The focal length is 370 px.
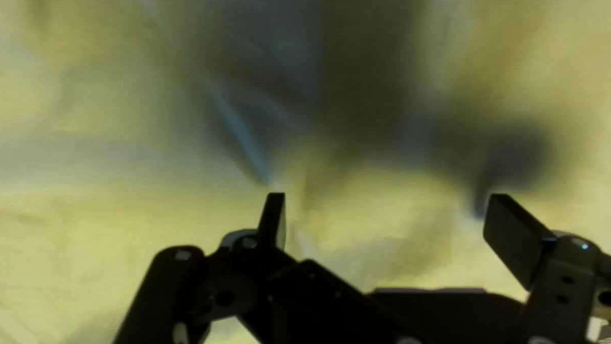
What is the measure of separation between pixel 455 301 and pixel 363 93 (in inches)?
3.89

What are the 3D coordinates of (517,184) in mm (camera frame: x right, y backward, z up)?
(103, -179, -6)

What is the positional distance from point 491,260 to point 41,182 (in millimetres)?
231

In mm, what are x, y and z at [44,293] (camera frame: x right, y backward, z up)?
(-150, -219, -70)

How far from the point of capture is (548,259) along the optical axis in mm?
100

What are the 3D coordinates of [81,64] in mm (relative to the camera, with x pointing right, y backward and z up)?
(-95, -160, 45)

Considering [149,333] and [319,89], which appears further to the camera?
[319,89]

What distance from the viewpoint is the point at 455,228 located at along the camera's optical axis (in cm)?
19.1

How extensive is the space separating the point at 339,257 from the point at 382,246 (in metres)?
0.024

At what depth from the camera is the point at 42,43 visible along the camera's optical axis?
0.156m

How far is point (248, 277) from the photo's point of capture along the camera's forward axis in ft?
0.362

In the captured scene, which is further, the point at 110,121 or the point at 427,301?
the point at 110,121

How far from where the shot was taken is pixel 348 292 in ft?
0.286

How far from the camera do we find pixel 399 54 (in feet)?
0.511

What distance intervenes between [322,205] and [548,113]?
0.366 ft

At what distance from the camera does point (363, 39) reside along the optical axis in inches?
6.06

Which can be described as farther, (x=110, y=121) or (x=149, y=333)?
(x=110, y=121)

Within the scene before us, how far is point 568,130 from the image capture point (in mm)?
167

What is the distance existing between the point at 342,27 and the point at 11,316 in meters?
0.253

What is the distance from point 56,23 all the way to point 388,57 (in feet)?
0.449

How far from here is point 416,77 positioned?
6.29 inches
